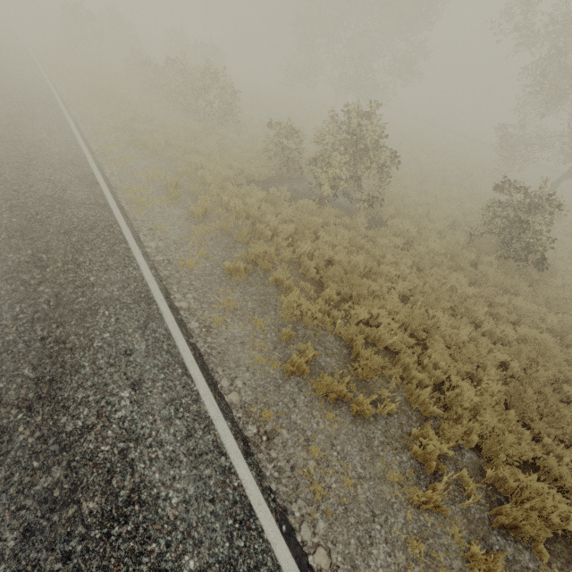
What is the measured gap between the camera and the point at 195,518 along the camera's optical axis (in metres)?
3.38

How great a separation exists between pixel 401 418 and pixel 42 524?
5152mm

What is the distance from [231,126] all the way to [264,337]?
14.6 m

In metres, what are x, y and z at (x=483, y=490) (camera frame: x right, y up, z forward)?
(3.14, -3.25, 4.55)

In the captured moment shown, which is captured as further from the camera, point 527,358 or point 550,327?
point 550,327

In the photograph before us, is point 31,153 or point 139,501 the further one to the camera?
point 31,153

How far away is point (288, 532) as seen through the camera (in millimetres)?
3557

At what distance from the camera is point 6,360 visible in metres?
4.20

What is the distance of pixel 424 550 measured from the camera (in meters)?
3.79

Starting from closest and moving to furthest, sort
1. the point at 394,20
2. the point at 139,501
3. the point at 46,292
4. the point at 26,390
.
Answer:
the point at 139,501, the point at 26,390, the point at 46,292, the point at 394,20

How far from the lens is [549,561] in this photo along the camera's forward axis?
4008 millimetres

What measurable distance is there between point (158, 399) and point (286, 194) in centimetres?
943

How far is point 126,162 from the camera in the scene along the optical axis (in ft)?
35.2

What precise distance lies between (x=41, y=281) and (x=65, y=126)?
10087 millimetres

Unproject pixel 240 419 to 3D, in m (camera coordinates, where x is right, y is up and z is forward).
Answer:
(-0.71, -2.11, 4.51)

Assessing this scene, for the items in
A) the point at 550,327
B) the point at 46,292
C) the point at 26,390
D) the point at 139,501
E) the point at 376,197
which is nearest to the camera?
the point at 139,501

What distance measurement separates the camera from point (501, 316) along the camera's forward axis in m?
8.27

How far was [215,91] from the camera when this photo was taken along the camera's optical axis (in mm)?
15234

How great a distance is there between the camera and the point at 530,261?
10406 millimetres

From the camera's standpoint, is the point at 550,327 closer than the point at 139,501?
No
